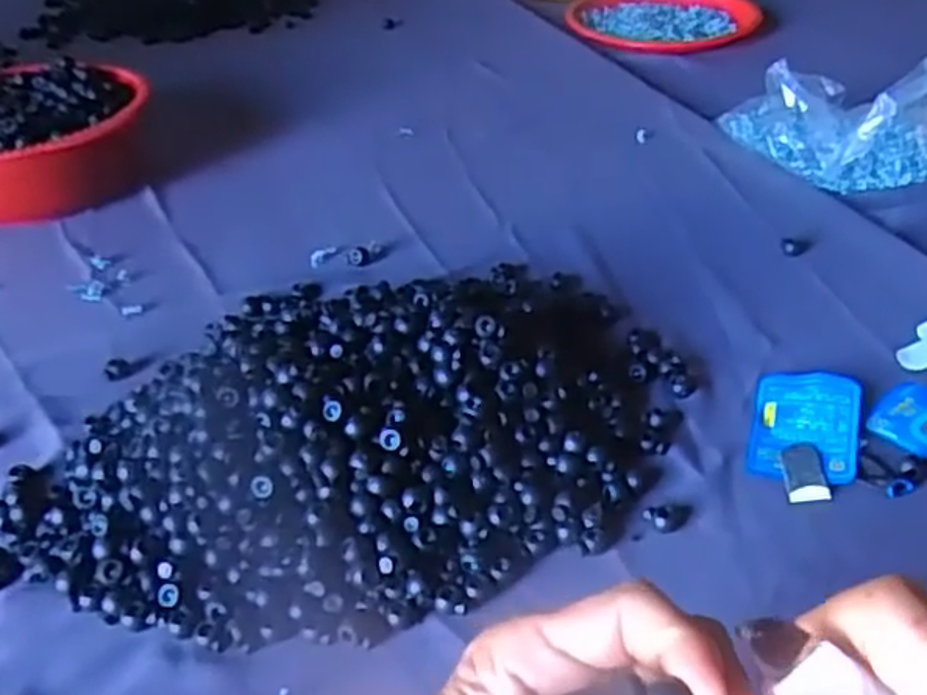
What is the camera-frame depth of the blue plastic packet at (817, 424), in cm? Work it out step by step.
Edge pixels: (750, 429), (860, 429)
True span parallel to the image plane ≈ 7.0 cm
Span in pixels = 860 - 750 = 110 px
Focal length ≈ 970 px
Depth = focal length × true span / span in pixels = 970 × 7.0 / 110 = 61.7 cm
